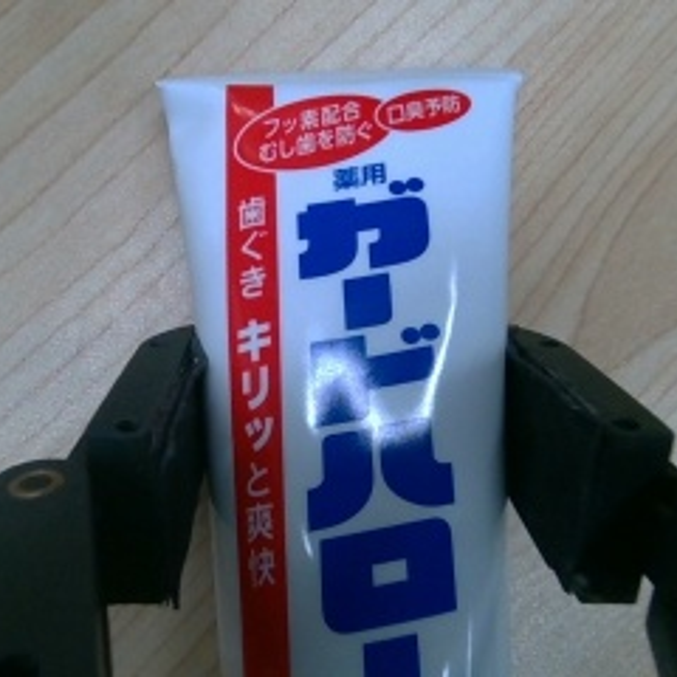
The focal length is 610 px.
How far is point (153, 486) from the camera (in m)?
0.07
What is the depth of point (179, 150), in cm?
9.9
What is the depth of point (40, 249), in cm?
11.0
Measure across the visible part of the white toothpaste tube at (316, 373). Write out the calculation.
Physical span ~ 3.8 cm
Opposite edges: (210, 373), (500, 373)
Apparent span = 500 - 210 = 290 px
